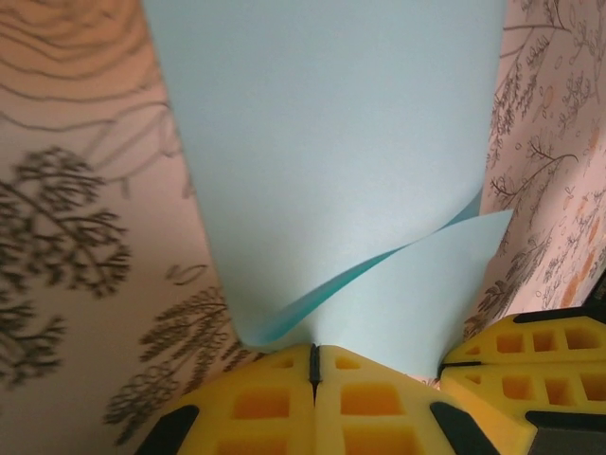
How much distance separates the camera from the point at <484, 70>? 113 mm
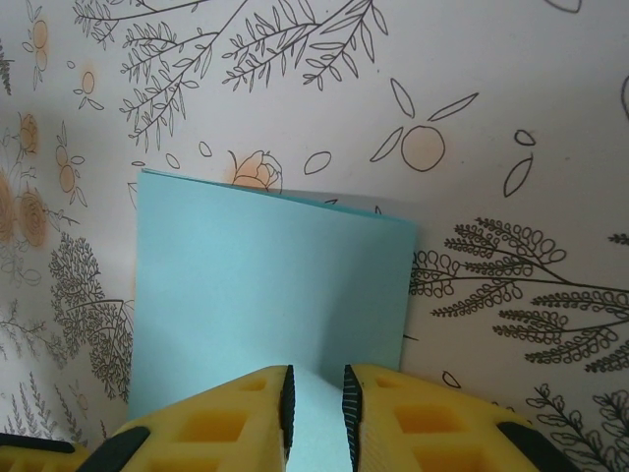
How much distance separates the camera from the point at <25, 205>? 187 mm
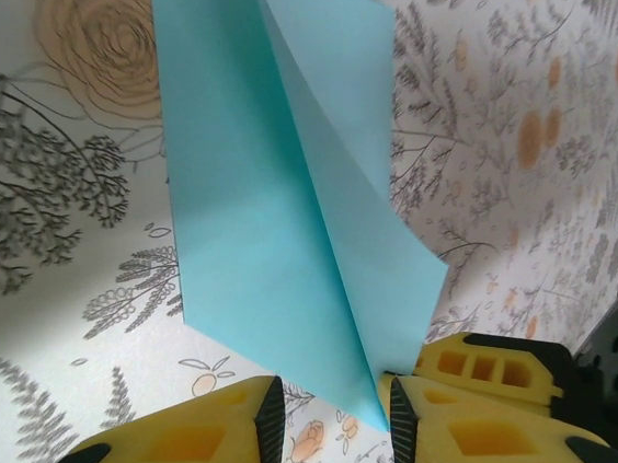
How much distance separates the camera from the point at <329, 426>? 189 mm
